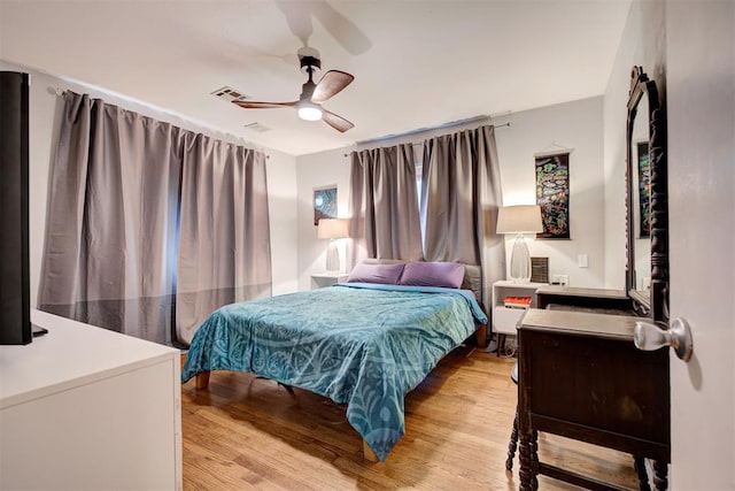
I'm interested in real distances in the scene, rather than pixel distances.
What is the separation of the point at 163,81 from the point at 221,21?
1.11m

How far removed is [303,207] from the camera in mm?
5141

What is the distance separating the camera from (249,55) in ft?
8.02

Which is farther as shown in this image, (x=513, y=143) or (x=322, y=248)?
(x=322, y=248)

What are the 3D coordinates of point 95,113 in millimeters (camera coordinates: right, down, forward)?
(-2443, -1188, 2994)

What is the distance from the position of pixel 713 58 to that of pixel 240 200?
4.28 meters

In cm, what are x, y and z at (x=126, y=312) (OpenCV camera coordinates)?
(-227, 63, 314)

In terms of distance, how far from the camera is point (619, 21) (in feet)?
6.87

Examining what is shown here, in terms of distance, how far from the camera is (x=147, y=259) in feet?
10.9

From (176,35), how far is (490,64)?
2267 millimetres

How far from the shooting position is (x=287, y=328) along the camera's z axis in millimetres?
2092

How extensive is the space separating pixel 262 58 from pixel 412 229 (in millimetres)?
2343

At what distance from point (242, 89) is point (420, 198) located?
2.21 m

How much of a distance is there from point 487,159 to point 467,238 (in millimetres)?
879

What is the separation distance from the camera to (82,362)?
926 millimetres

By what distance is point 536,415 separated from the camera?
1.20 m

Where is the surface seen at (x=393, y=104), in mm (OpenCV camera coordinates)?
(255, -1391, 3279)

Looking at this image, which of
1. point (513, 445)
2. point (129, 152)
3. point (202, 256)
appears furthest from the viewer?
point (202, 256)

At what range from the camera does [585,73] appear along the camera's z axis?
273cm

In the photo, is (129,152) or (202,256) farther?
(202,256)

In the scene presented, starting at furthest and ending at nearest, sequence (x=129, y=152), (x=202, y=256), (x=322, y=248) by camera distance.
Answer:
(x=322, y=248) → (x=202, y=256) → (x=129, y=152)

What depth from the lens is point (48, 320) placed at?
1.44 metres
